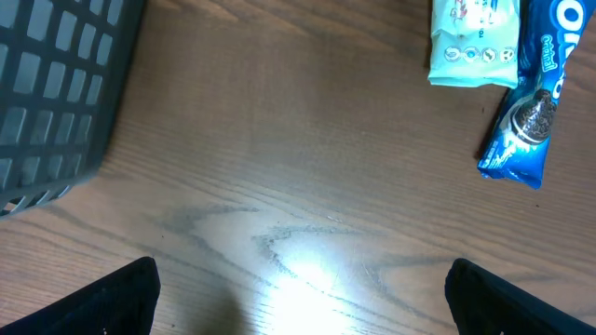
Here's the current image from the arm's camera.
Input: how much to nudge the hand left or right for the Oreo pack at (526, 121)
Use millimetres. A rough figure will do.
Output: 195 mm right.
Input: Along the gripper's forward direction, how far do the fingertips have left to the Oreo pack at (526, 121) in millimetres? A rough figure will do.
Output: 177 mm.
